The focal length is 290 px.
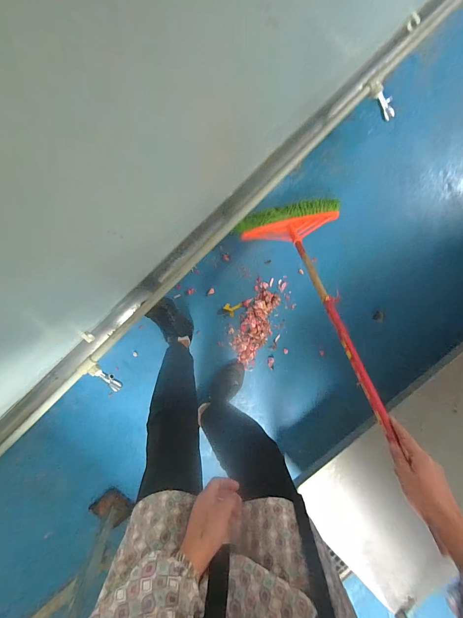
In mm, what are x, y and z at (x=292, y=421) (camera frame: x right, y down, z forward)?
(245, 454, 1155)

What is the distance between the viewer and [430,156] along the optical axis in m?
1.111

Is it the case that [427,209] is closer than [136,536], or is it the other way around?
[136,536]

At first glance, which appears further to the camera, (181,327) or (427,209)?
(427,209)

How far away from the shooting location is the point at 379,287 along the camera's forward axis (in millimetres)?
1216

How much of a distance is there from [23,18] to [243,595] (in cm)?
93.9

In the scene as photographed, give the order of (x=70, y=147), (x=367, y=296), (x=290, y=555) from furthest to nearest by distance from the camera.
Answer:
(x=367, y=296), (x=70, y=147), (x=290, y=555)

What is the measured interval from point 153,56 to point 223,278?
63.5cm

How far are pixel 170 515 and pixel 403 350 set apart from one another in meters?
1.037

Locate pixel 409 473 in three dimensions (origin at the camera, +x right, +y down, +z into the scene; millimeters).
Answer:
(291, 269, 469)

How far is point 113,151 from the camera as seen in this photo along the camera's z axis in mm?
667

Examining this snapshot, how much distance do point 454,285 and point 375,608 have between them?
4.871ft

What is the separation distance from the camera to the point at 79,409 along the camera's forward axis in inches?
44.87

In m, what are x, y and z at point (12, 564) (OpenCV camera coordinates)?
(-0.898, 1.043, 1.172)

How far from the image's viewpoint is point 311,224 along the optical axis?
971 millimetres

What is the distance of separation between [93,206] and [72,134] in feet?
0.476

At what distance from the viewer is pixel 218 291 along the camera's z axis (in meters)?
1.073

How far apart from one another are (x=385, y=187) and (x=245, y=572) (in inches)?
50.77

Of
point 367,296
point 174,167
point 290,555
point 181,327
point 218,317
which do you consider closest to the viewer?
point 290,555

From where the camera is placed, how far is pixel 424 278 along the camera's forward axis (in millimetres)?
1130

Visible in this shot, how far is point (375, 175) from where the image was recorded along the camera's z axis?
3.732 ft

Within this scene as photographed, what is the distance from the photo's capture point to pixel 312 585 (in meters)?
0.426

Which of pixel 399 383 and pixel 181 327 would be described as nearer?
pixel 181 327
